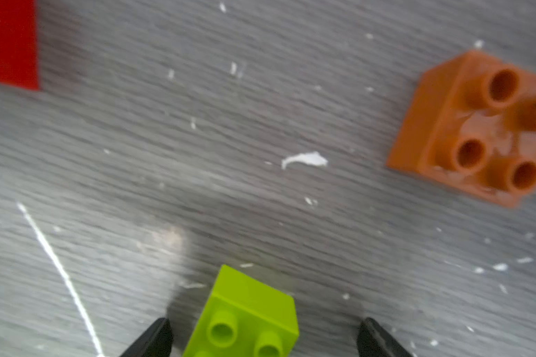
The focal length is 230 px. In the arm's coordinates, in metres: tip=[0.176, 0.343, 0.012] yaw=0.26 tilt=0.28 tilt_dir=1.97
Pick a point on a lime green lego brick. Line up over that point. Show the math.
Lime green lego brick: pixel (239, 346)
Spot straight below the gripper: (270, 328)
Error right in the picture ≈ -0.009 m
Error up in the picture ≈ 0.009 m (as if seen from straight overhead; perspective puts the point's pixel below the landing spot)
Picture right, in the arm's axes = (cos(yaw), sin(yaw)) = (cos(0.26), sin(0.26)) = (0.966, 0.257)
Picture up, in the arm's axes = (-sin(yaw), cos(yaw)) = (-0.257, 0.966)
Move = error right × picture right + error up × picture up = -0.009 × (0.966, 0.257) + 0.009 × (-0.257, 0.966) = (-0.011, 0.006) m
New position = tip + move = (0.176, 0.343) + (-0.011, 0.006) = (0.165, 0.349) m
Distance to move = √((-0.011)² + 0.006²) = 0.013 m
Already lined up (within 0.02 m)? 0.013 < 0.02, so yes
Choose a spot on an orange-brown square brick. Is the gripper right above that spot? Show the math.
Orange-brown square brick: pixel (481, 130)
Spot straight below the gripper: (270, 328)
Error right in the picture ≈ 0.056 m
Error up in the picture ≈ 0.072 m
Picture right, in the arm's axes = (cos(yaw), sin(yaw)) = (cos(0.26), sin(0.26)) = (0.966, 0.257)
Picture up, in the arm's axes = (-sin(yaw), cos(yaw)) = (-0.257, 0.966)
Move = error right × picture right + error up × picture up = 0.056 × (0.966, 0.257) + 0.072 × (-0.257, 0.966) = (0.036, 0.084) m
New position = tip + move = (0.176, 0.343) + (0.036, 0.084) = (0.212, 0.427) m
Distance to move = √(0.036² + 0.084²) = 0.091 m
Lined up (within 0.02 m)? 0.091 ≥ 0.02, so no
